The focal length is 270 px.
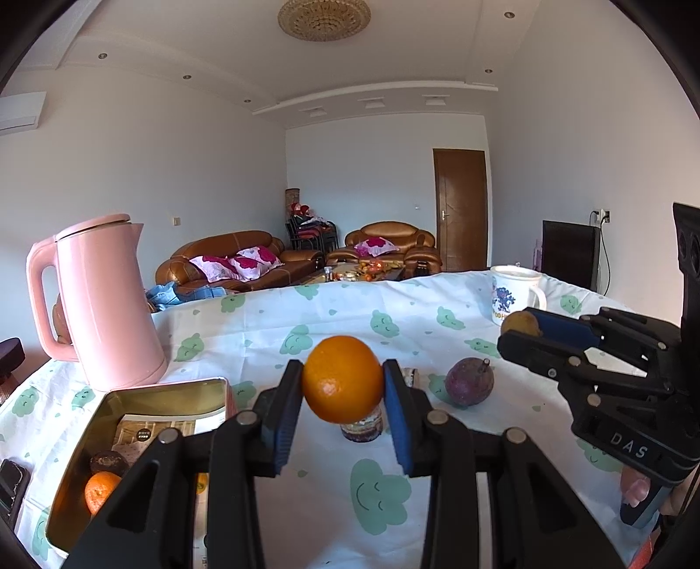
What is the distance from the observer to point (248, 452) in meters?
0.065

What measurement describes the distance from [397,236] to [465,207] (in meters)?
1.310

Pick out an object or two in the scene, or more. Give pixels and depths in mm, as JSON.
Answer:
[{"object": "table", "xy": [306, 504], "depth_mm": 148}, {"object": "tin", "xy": [131, 396], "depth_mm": 201}]

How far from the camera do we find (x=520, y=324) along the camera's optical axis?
128 millimetres

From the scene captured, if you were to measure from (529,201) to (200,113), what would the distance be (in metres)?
4.122

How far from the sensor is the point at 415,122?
11.830 ft

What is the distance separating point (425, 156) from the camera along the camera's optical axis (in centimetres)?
374.8

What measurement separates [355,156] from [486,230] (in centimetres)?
249.2

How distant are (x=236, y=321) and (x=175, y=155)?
2.955 meters

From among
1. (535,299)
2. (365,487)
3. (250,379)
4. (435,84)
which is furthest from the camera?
(435,84)

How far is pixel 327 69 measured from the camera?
241.5 centimetres

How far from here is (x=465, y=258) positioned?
403.8cm

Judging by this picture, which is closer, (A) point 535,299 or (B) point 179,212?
(A) point 535,299

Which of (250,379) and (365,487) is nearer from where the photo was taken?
(365,487)

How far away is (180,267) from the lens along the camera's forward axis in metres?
2.158

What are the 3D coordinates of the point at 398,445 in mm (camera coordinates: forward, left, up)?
(76, -18, -47)

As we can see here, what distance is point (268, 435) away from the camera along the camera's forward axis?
7.1cm

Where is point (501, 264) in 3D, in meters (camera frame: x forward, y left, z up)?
(3.502, -2.394, 0.526)
